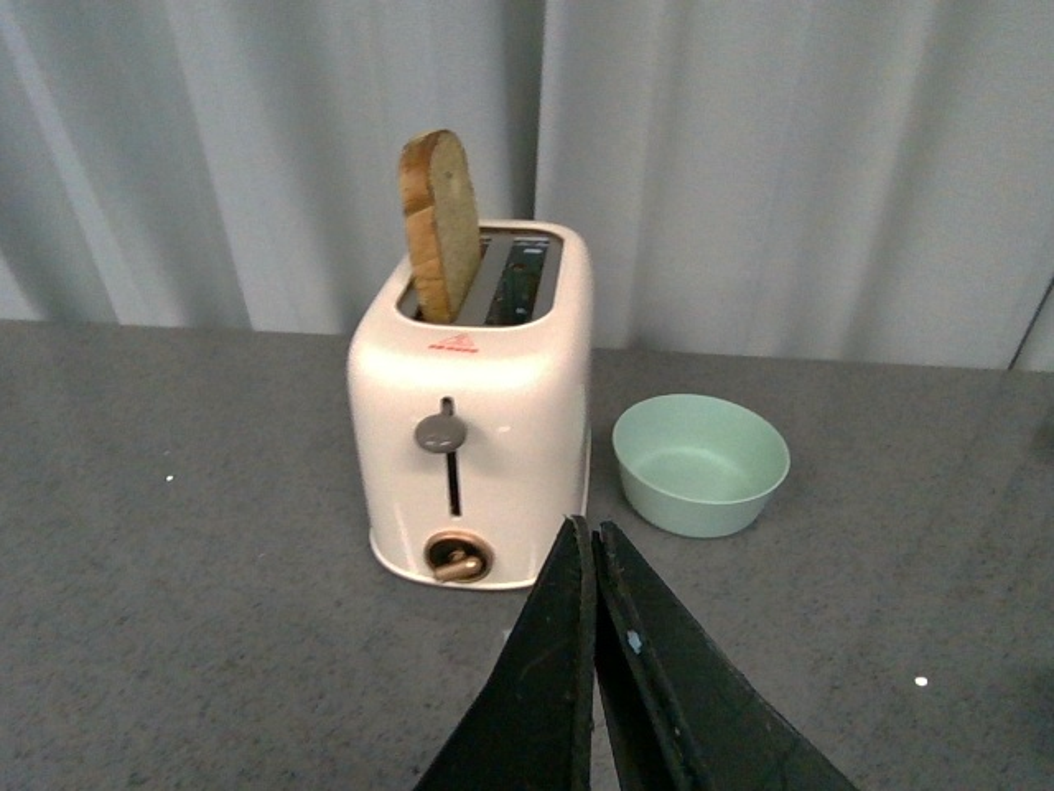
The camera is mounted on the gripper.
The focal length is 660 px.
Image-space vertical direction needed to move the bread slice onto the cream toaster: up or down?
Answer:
Down.
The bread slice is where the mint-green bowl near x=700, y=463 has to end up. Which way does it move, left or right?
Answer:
Left.
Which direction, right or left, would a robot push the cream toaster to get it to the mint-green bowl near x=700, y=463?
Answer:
Right.
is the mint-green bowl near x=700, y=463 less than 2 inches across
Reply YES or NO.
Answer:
NO.
